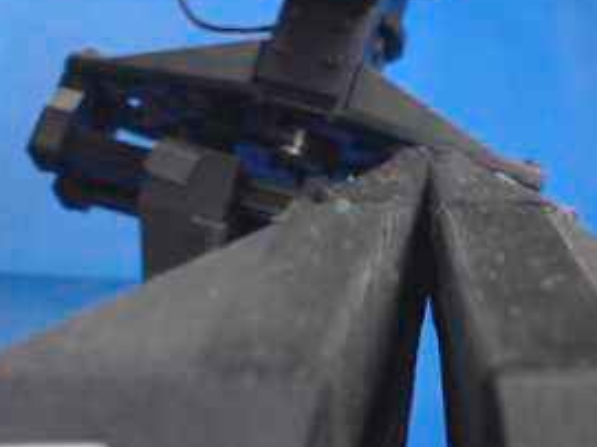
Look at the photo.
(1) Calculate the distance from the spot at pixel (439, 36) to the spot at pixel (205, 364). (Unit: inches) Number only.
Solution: 22.5
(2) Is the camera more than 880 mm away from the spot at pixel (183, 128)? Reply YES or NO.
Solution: NO
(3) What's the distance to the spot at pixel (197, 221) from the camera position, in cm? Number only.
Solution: 34.6
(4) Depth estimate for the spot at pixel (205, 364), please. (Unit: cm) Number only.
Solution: 6.6
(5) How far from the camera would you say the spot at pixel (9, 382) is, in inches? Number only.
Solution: 2.4
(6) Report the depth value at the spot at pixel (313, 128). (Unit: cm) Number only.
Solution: 36.0
